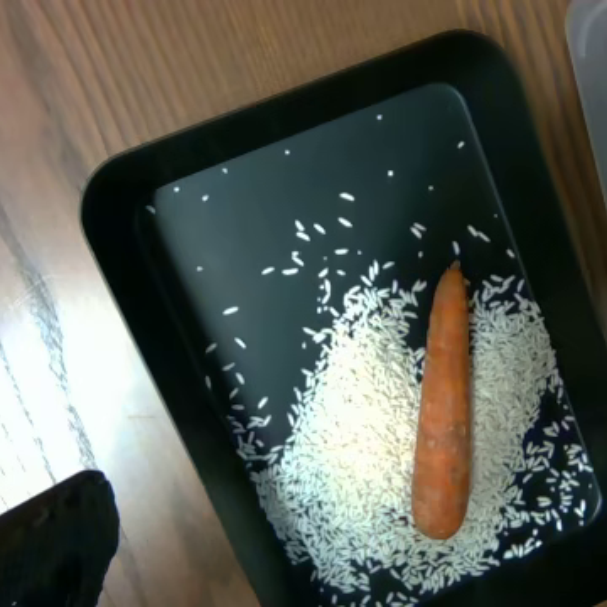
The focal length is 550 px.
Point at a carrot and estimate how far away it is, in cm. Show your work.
Location: (444, 432)
Edge pixels: (436, 538), (460, 270)
Size in pixels = sqrt((460 - 436)^2 + (538 - 270)^2) = 269 px
Actual size ≈ 12.9 cm
Depth = focal length * actual size / size in pixels = 550 * 12.9 / 269 = 26.4 cm
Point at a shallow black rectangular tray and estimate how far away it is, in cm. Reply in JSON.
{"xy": [444, 86], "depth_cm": 26.1}
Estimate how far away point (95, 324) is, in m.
0.255
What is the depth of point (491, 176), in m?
0.269
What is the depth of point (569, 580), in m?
0.287
